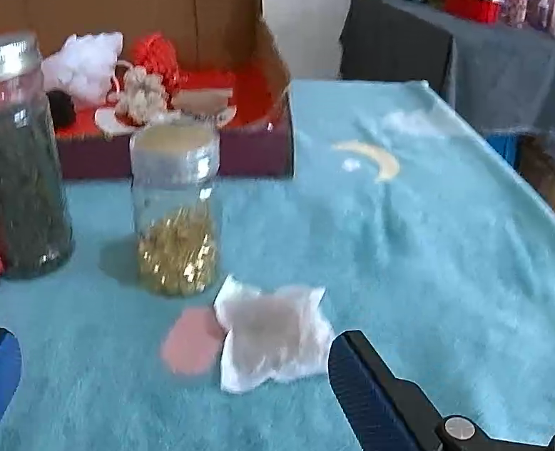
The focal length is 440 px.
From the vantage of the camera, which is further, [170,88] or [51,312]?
[170,88]

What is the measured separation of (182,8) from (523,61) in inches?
26.89

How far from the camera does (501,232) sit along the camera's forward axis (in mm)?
280

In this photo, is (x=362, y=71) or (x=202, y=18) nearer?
(x=202, y=18)

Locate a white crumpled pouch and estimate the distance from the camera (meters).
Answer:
[272, 336], 0.188 meters

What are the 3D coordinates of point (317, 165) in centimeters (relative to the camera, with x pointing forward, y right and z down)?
(33.9, 3.1, -4.6)

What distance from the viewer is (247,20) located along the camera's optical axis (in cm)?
47.6

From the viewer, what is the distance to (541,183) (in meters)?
1.190

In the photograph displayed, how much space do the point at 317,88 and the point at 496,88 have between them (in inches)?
19.66

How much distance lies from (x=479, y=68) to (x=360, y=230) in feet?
2.164

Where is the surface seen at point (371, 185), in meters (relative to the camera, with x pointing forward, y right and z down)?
(0.318, 0.069, -0.028)

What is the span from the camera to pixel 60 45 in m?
0.460

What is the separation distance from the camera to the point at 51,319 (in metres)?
0.193

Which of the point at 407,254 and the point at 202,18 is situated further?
the point at 202,18

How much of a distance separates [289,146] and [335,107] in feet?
0.571

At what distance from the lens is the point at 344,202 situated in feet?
0.973

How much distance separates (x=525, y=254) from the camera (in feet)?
0.857

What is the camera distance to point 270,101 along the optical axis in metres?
0.374
